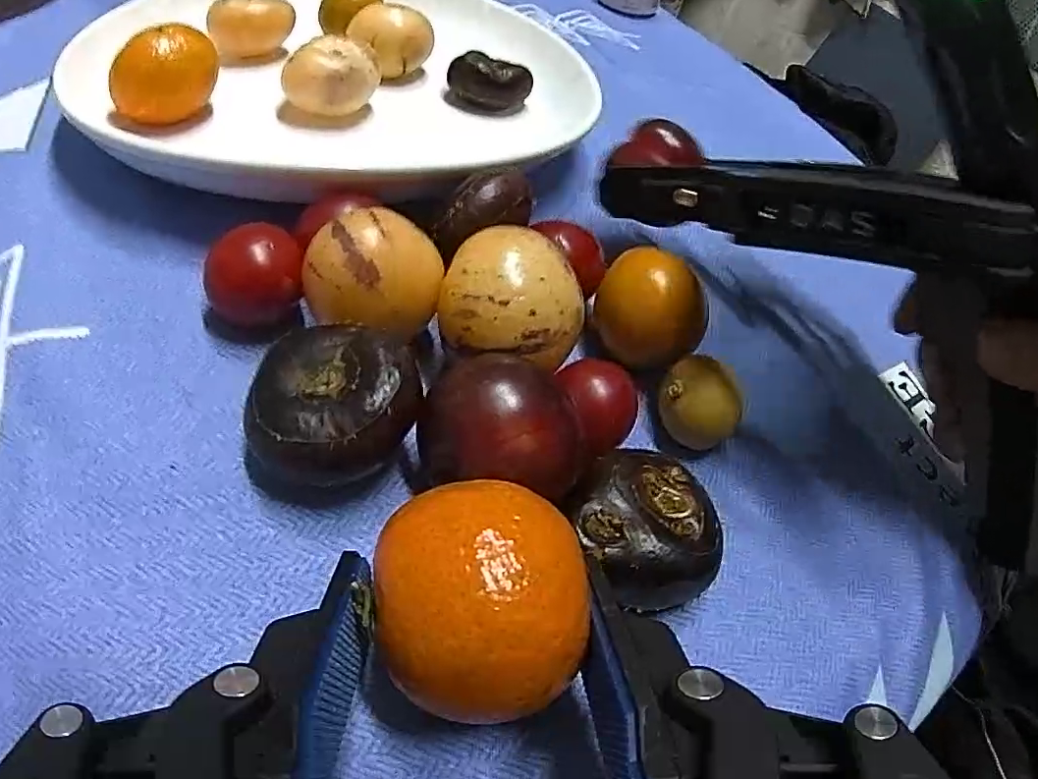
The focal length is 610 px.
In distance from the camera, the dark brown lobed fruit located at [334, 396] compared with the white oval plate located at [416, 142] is closer.
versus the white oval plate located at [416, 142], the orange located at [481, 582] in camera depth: closer
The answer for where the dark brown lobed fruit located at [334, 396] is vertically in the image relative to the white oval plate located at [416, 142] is down.
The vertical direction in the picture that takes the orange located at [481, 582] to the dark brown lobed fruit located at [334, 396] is up.
